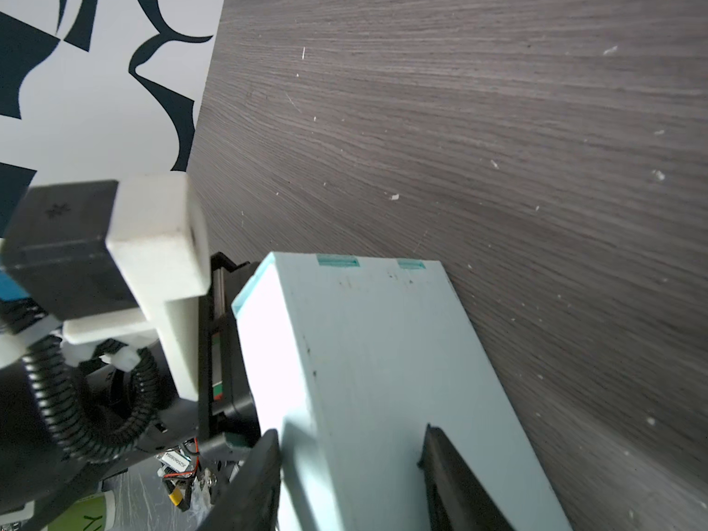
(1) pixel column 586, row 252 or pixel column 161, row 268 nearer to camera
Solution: Pixel column 161, row 268, it seems.
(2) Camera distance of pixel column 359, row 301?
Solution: Close to 11.5 centimetres.
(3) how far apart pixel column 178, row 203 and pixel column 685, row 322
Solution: Around 17.1 centimetres, point to point.
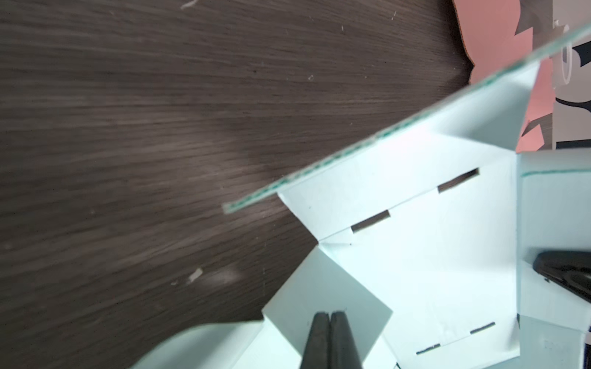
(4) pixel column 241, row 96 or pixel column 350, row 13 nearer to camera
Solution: Pixel column 241, row 96, it seems.
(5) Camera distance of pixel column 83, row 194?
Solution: Close to 9.9 centimetres.
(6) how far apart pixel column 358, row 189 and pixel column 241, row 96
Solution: Around 7.1 centimetres, point to point.
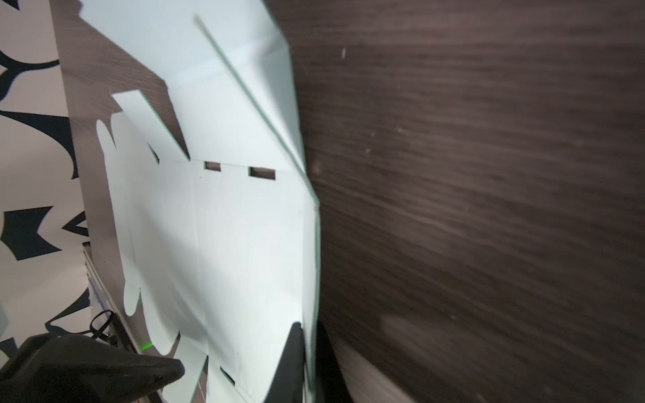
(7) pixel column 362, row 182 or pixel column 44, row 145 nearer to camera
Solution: Pixel column 362, row 182, it seems.
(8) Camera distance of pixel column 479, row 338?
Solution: Close to 6.7 centimetres.
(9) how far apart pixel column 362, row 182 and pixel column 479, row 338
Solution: Around 5.7 centimetres, point to point.
